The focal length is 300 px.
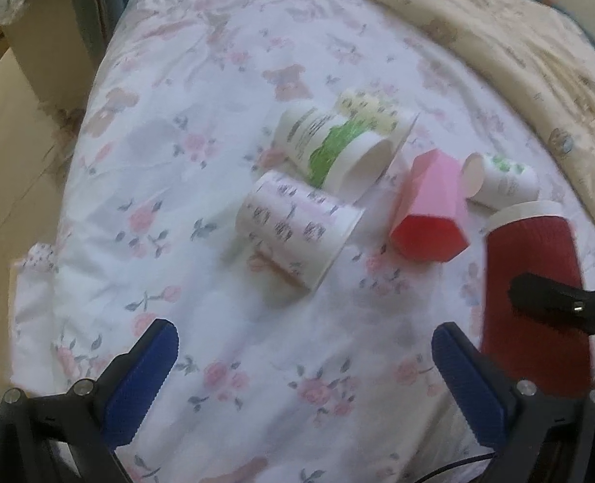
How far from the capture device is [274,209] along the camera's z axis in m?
0.19

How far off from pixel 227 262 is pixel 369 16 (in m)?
0.49

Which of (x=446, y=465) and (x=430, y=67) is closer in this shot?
(x=446, y=465)

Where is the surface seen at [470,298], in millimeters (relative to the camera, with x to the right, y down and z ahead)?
(168, 56, 255)

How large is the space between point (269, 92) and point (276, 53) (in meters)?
0.08

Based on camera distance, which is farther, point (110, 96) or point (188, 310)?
point (110, 96)

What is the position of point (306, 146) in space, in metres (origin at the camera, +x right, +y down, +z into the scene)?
(0.006, -0.074, 0.224)

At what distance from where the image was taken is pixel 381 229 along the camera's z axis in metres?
0.27

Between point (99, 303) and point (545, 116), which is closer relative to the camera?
point (99, 303)

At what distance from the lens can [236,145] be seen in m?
0.26

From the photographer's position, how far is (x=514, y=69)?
34.9cm

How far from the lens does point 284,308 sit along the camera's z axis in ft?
0.72

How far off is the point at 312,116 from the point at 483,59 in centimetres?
40.4

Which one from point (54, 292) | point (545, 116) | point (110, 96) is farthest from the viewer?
point (545, 116)

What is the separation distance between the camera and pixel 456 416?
19.8cm

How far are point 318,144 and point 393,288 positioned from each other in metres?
0.14

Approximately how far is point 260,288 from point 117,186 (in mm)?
143

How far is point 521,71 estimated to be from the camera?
1.148ft

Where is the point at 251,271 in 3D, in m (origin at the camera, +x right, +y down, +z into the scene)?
(-0.035, 0.022, 0.223)

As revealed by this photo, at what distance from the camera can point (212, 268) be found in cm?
21.6

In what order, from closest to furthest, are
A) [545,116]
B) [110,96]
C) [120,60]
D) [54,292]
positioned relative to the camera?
[54,292], [110,96], [120,60], [545,116]

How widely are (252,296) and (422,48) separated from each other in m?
0.48

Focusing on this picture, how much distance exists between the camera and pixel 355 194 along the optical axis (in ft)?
0.82
